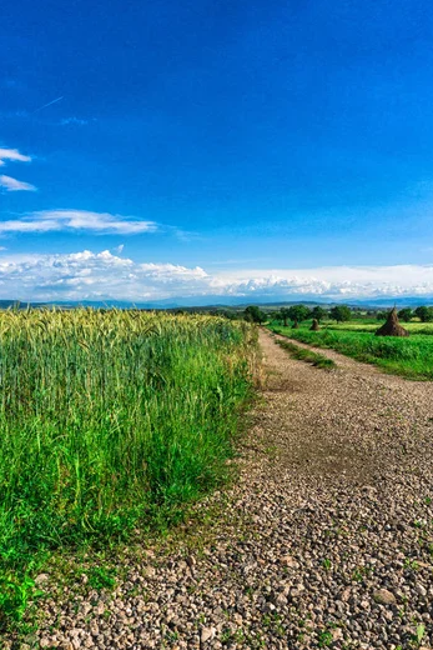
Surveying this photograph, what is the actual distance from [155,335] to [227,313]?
1006 inches

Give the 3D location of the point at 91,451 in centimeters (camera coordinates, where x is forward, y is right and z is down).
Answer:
(528, -150, 153)

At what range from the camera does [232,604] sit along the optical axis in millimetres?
3652

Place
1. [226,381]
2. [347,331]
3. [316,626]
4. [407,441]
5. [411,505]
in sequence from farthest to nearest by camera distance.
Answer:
[347,331] → [226,381] → [407,441] → [411,505] → [316,626]

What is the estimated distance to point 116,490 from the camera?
17.1 ft

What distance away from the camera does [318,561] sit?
4274 millimetres

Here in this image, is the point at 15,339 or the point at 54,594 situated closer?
the point at 54,594

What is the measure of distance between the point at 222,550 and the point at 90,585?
4.42 ft

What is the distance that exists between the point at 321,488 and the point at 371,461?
167 centimetres

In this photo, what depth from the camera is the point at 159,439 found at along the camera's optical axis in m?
6.07

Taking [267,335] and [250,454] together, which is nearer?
[250,454]

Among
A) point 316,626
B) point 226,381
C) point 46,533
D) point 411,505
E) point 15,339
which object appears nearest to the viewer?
point 316,626

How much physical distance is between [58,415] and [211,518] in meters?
2.83

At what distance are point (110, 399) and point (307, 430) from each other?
430cm

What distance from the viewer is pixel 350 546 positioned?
4.57 m

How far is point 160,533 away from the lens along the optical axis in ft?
15.6

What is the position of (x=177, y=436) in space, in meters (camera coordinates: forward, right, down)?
(6.27, -0.55, 1.60)

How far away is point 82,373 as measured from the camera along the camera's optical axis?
7.45 metres

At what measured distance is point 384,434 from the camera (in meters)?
9.08

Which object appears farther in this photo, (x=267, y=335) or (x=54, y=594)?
(x=267, y=335)

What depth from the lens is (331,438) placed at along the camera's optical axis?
8.81 meters

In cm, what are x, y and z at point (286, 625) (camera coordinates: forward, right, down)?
(341, 54, 235)

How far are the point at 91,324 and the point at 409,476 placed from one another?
237 inches
